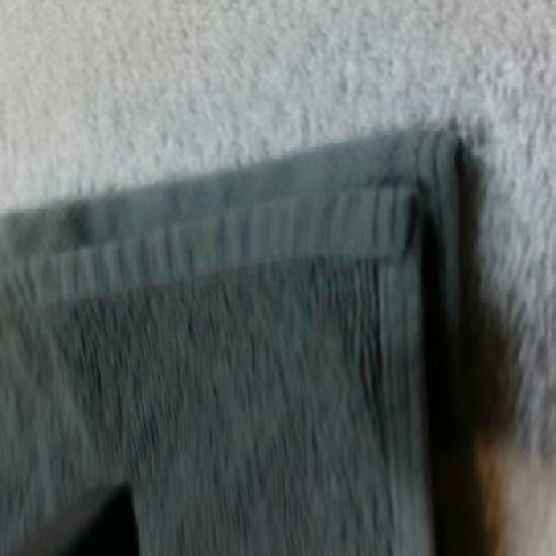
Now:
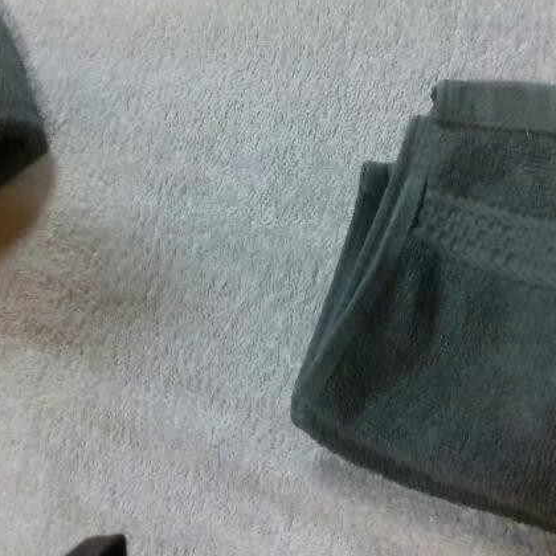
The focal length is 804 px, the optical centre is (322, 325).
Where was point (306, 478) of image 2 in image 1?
out of view
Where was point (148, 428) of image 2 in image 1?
out of view
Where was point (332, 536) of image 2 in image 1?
out of view
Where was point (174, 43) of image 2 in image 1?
out of view
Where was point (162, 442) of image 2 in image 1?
out of view
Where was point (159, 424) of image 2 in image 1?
out of view
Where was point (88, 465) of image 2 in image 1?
out of view
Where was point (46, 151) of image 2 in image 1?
out of view
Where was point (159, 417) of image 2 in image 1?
out of view
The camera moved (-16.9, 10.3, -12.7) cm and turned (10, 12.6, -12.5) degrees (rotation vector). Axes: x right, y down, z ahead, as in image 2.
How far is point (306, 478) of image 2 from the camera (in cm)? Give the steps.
Same point in image 1: out of view, so can't triangulate
Depth ≈ 34.8 cm
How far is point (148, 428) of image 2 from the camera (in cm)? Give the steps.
Same point in image 1: out of view, so can't triangulate
Depth ≈ 39.2 cm
